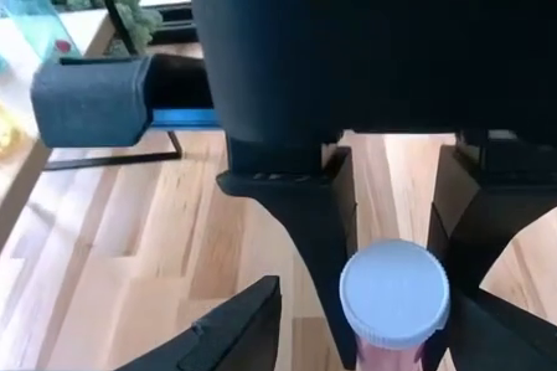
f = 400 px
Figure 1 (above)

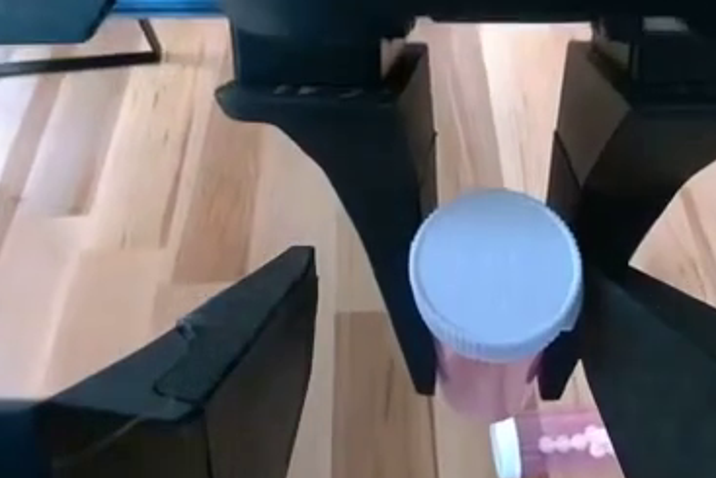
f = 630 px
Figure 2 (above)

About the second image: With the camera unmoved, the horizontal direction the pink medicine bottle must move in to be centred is left.
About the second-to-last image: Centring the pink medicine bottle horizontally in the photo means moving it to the left.
